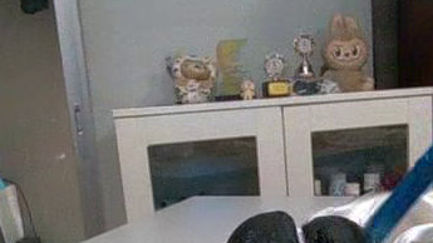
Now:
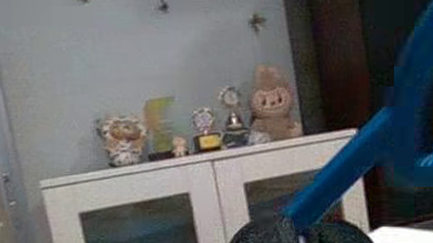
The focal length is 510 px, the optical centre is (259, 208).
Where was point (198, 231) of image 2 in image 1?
[261, 173]
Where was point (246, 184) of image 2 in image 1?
[313, 133]
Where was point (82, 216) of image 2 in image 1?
[149, 148]
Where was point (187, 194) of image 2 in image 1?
[253, 137]
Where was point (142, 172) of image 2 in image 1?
[210, 111]
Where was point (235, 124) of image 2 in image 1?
[306, 73]
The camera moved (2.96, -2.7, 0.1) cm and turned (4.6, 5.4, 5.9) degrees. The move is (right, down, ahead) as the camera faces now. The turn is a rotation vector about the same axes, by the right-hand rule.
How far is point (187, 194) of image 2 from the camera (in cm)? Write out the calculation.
Match in image 1: (253, 137)
Lens distortion: small
With the camera's turn undone = (253, 137) rotated by (-4.6, -5.4, -5.9) degrees = (200, 181)
Shift in x = 200 - 187 = 13 px
Pixels from centre = 200 - 259 = -59 px
Depth = (focal length * move right - pixels from centre * move ahead) / shift = (510 * 2.96 - (-59) * 0.1) / 13 = (1509.6 - (-5.9)) / 13 = 1515.5 / 13 = 116.6 cm
